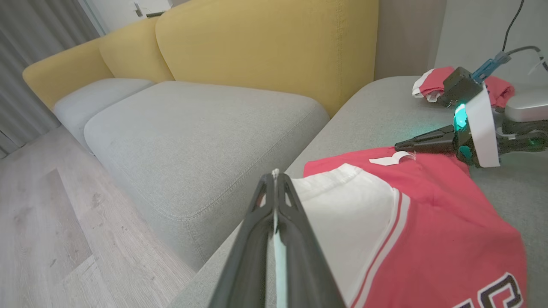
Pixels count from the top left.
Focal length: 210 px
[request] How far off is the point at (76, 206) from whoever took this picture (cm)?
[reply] 106.2
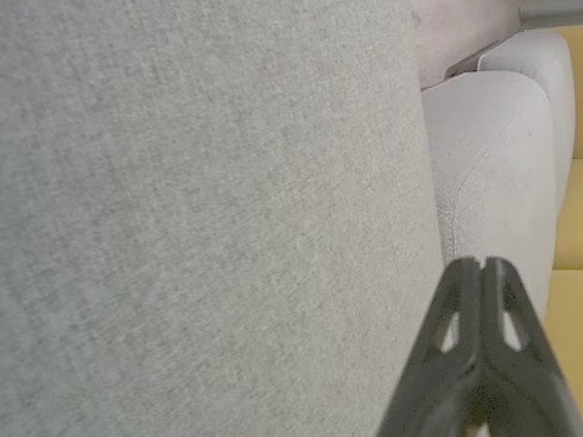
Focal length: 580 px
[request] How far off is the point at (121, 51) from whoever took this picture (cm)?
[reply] 16.6
